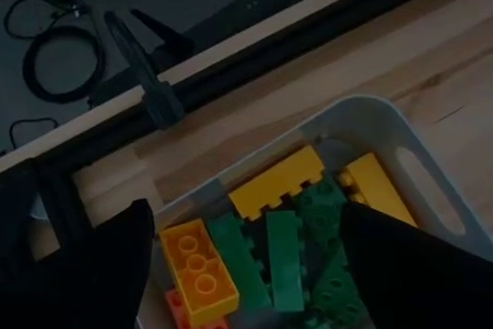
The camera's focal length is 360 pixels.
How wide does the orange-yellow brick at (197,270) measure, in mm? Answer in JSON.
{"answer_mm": 33}
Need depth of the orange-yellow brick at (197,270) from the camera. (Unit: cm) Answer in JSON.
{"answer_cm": 22.2}
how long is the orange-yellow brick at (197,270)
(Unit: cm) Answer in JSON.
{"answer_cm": 6.5}
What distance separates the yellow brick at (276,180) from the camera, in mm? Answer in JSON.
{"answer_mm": 233}
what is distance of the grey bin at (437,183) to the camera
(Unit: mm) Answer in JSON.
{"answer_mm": 185}
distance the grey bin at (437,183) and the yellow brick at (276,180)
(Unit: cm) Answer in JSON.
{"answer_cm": 9.2}
